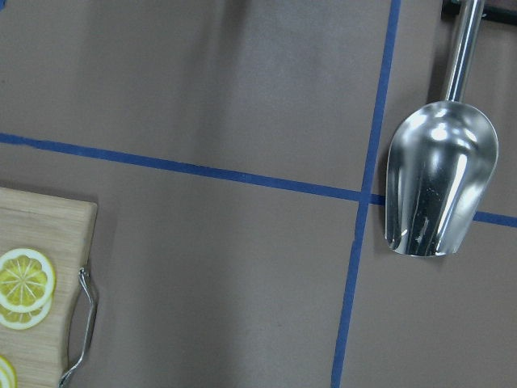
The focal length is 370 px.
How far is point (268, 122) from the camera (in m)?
0.377
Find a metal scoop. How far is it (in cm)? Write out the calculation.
Pixel: (442, 159)
Endpoints: (412, 114), (498, 152)
Size in the image = √((498 − 412)² + (152 − 114)²) = 94 px
Physical size ≈ 8.4 cm
Depth = focal length × physical size ÷ size in the image = 370 × 8.4 ÷ 94 = 33.1 cm
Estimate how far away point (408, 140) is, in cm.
34.8
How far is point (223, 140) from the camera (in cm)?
37.6
